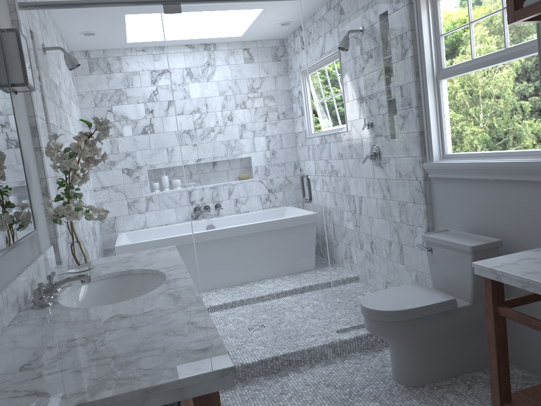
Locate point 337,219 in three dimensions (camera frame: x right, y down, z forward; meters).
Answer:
(0.91, 0.22, 6.30)

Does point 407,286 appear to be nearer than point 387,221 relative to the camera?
Yes

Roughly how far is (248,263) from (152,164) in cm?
216

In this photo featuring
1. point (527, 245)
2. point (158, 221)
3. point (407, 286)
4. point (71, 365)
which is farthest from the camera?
point (158, 221)

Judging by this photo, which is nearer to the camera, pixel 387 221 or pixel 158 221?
pixel 387 221

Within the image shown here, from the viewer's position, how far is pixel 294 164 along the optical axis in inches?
282

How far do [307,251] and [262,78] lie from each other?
3.05m

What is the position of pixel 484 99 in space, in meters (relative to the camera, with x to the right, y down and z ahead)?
(6.13, -2.97, 13.41)

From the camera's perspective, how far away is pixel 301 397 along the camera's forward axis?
2.52 m

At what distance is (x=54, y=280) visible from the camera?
2100 mm

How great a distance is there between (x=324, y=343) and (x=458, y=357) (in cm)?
79

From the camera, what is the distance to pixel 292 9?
718cm

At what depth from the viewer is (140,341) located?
1243 millimetres

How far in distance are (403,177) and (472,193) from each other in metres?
3.09

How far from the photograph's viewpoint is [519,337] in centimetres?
254

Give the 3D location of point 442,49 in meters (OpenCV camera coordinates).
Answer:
(1.07, -0.95, 2.90)

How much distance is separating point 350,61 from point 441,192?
4175 millimetres

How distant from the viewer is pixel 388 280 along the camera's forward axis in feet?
18.8

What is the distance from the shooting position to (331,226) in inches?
252

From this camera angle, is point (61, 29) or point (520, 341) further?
point (61, 29)

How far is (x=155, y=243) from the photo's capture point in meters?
5.76

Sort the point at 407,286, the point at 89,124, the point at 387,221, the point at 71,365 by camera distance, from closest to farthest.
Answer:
the point at 71,365 < the point at 89,124 < the point at 407,286 < the point at 387,221

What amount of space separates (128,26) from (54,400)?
7325mm
